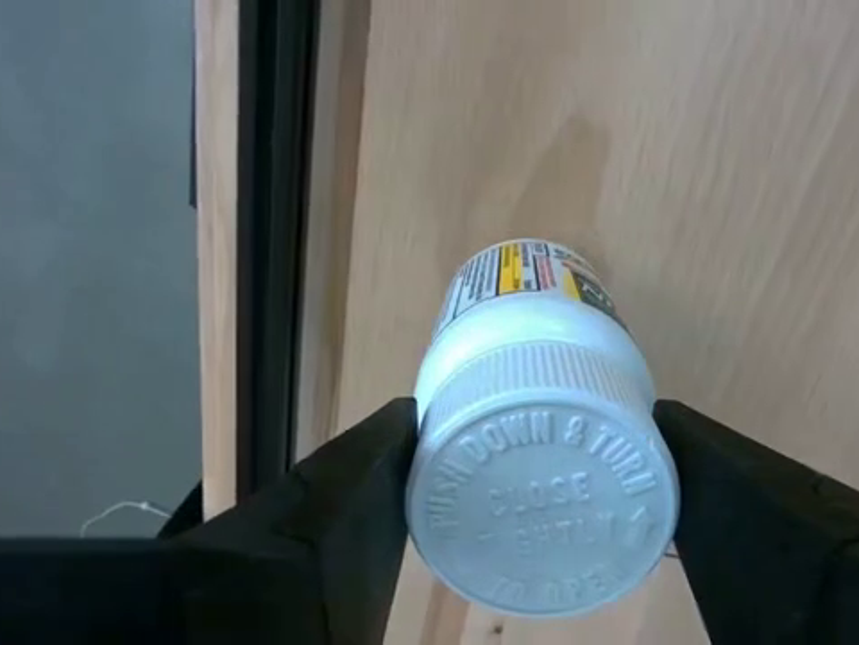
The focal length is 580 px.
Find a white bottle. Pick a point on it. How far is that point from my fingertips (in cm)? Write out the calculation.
Where the fingertips would meet: at (545, 428), depth: about 11.0 cm
White bottle: at (543, 495), depth: about 9.1 cm
Ahead = object depth - fingertip depth = 9.1 - 11.0 = -1.9 cm
Right of the fingertips: about -0.2 cm
Down from the fingertips: about 0.8 cm
Total distance = sqrt(ahead^2 + right^2 + down^2) = sqrt((-1.9)^2 + (-0.2)^2 + 0.8^2) = 2.1 cm
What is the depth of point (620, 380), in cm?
9.6
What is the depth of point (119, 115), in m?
1.042
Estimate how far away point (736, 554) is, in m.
0.077
